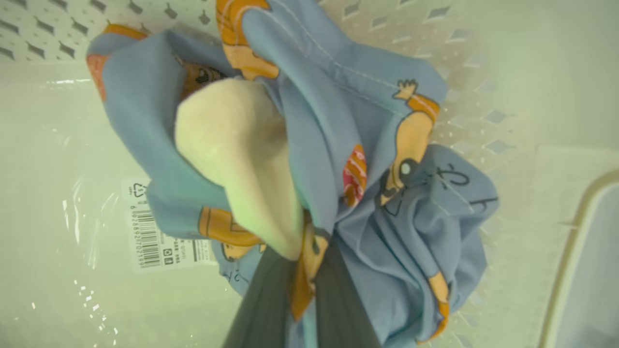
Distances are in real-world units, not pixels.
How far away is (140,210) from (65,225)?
36 millimetres

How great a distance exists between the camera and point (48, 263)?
0.120 metres

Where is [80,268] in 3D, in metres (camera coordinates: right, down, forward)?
(-0.128, 0.056, 0.127)

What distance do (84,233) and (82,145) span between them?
4.8 centimetres

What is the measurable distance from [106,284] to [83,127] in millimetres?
90

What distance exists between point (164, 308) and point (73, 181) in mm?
92

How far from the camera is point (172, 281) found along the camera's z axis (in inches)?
5.79

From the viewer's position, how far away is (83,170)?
0.394 feet

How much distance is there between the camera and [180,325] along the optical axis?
150 millimetres

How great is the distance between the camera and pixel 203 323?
156mm

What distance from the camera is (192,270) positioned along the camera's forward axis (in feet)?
0.493

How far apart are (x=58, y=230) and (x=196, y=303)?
0.089m

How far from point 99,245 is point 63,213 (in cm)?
2.4

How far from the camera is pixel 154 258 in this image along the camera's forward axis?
0.142m

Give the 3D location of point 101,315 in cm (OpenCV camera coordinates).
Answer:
(-12.4, 8.8, 13.5)

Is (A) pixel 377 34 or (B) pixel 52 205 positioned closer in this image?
(B) pixel 52 205

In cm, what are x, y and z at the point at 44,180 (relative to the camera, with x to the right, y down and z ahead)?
(-13.4, 0.6, 11.3)

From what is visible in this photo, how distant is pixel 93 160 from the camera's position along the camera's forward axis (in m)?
0.121

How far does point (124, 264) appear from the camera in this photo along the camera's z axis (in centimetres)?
13.6
